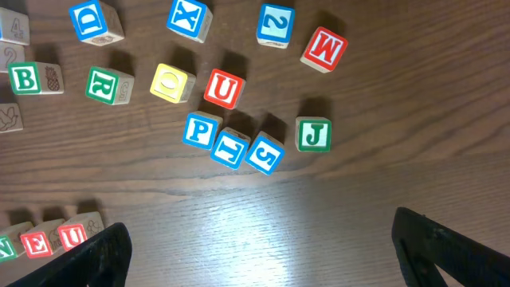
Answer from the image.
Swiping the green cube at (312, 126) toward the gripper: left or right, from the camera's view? Left
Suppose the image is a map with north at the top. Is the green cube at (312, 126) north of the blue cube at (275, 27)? No
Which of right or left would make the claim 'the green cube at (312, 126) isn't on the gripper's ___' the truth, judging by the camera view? Left
